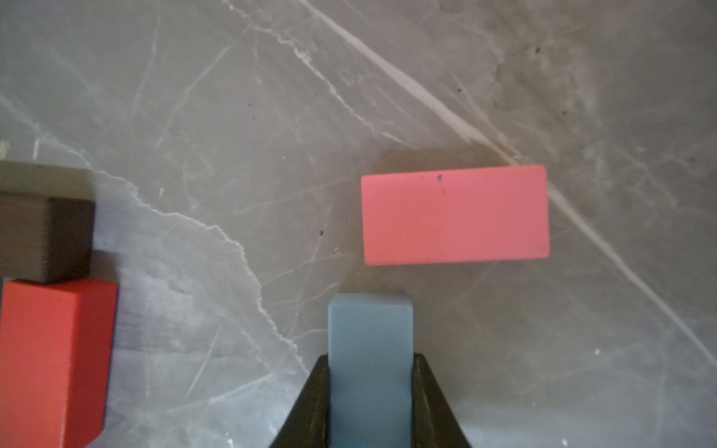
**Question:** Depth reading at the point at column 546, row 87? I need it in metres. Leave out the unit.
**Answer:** 0.096

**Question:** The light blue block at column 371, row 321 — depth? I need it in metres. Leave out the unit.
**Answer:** 0.083

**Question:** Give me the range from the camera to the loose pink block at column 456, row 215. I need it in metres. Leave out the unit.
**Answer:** 0.082

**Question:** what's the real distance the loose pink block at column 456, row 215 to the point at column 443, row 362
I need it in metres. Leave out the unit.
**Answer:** 0.054

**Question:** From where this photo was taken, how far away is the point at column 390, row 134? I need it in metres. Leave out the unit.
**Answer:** 0.098

